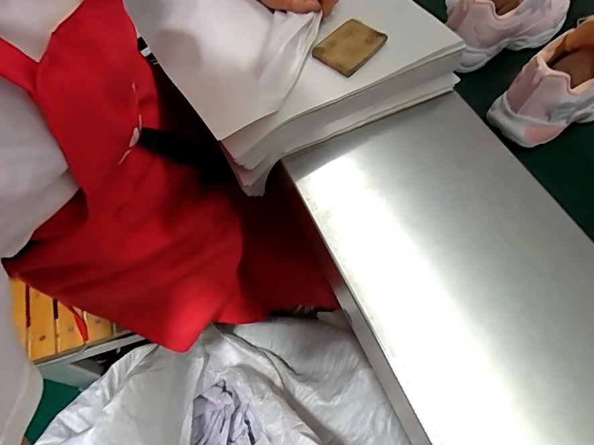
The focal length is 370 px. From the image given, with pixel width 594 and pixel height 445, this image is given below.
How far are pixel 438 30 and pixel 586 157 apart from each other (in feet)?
2.773

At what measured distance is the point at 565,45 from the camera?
0.426 metres

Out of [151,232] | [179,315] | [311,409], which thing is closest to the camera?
[151,232]

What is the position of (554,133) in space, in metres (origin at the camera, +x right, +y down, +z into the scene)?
(0.306, -0.106, 0.443)

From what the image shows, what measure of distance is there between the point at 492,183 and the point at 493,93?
22.3 cm

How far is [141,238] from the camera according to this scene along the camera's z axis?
0.402 meters

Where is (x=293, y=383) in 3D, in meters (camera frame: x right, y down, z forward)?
(-0.005, 0.273, 0.632)

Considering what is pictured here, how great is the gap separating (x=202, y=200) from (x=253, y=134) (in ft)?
0.456

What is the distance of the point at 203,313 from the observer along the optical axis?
0.484 m

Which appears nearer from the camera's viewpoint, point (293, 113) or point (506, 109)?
point (293, 113)

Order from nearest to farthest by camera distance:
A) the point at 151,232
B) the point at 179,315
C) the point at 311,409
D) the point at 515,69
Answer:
the point at 151,232, the point at 179,315, the point at 515,69, the point at 311,409

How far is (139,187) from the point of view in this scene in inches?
15.64

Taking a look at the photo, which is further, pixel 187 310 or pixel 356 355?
pixel 356 355

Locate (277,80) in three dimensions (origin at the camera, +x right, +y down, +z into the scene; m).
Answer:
(-0.018, -0.134, 0.352)

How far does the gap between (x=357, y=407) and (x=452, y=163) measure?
0.422 m

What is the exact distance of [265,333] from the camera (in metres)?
0.721

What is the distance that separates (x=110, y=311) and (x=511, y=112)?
0.523 meters

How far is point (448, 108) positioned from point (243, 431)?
611 millimetres

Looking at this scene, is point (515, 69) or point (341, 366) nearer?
point (515, 69)

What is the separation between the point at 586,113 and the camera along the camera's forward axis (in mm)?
443

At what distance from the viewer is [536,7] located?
1.554ft

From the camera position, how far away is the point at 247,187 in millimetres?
404

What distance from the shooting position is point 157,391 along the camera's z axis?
58.6 cm
